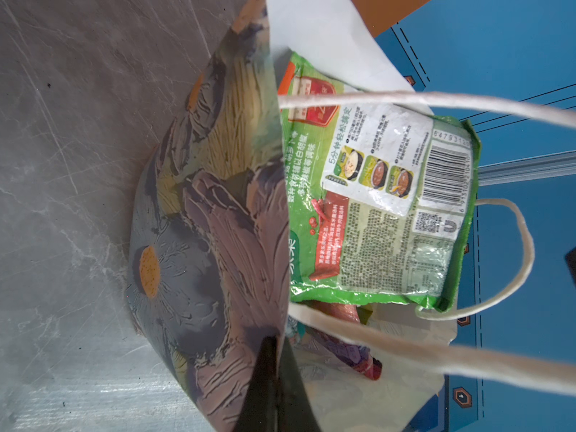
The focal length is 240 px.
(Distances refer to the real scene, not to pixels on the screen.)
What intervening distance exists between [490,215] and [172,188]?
3.253ft

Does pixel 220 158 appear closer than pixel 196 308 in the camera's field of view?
Yes

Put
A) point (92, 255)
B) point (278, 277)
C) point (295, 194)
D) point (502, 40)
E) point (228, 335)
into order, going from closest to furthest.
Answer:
point (278, 277) < point (228, 335) < point (295, 194) < point (92, 255) < point (502, 40)

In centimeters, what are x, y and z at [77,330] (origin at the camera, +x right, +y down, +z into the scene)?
(-20.6, 10.4, 22.8)

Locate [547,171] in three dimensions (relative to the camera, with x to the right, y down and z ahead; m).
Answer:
(0.729, -0.117, 0.712)

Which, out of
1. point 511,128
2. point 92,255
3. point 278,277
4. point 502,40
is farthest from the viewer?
point 511,128

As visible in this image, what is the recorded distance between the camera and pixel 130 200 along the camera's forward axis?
26.4 cm

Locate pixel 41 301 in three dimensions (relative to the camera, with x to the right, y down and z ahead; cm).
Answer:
(-22.5, 7.3, 21.2)

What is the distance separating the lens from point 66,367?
0.728 ft

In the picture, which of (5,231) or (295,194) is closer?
(295,194)

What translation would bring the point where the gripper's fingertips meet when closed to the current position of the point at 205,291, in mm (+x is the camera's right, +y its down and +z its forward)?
(-38, -13, 25)

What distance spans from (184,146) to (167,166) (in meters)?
0.026

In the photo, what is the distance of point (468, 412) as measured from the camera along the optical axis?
2.350ft

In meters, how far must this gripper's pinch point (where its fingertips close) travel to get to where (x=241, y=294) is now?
0.025

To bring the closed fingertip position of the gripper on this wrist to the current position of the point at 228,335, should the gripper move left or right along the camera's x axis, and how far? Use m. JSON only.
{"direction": "left", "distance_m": 0.024}

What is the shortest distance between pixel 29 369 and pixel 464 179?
0.379 meters

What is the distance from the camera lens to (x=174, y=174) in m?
0.136

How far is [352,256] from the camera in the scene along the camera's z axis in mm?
161

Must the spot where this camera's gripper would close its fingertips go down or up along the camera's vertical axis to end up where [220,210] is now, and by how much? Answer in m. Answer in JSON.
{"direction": "up", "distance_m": 0.052}

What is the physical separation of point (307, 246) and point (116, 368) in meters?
0.251

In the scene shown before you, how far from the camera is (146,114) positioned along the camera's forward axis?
0.280 meters

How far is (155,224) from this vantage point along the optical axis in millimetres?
160

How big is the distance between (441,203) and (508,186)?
86.4 centimetres

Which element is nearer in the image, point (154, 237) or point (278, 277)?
point (278, 277)

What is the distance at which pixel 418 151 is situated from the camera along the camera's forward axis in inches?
6.06

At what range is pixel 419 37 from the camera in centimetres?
44.7

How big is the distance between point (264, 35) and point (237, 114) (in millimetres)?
26
